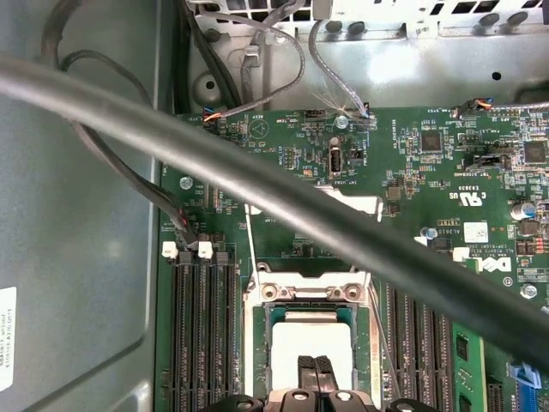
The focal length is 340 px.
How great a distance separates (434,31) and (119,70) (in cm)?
19.4

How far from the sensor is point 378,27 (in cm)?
22.1

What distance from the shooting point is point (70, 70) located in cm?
12.4

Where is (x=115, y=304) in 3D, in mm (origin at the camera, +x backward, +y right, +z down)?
(-162, -77, 45)

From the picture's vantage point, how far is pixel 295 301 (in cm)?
19.0

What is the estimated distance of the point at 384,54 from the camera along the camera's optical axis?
0.22 metres

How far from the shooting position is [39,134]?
11.4 cm

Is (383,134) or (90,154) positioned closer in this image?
(90,154)

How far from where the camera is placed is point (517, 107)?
19.7cm

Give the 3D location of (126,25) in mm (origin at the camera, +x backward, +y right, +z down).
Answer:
(-173, -77, -96)

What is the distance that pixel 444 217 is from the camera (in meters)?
0.19

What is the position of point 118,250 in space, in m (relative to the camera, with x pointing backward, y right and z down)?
(-0.165, -0.076, 0.020)

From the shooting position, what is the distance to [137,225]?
0.19 metres

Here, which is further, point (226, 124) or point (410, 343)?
point (226, 124)

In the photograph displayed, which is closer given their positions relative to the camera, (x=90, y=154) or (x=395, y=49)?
(x=90, y=154)

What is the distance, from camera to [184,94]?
0.749 feet

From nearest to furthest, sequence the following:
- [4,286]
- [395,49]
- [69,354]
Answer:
[4,286] < [69,354] < [395,49]

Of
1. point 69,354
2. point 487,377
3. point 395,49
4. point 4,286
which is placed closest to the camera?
point 4,286

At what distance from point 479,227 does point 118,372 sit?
206mm

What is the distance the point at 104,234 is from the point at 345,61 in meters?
0.18

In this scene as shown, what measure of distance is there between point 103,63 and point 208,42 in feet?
0.35

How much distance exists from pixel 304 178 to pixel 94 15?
0.13 metres

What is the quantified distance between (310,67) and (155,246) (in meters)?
0.15
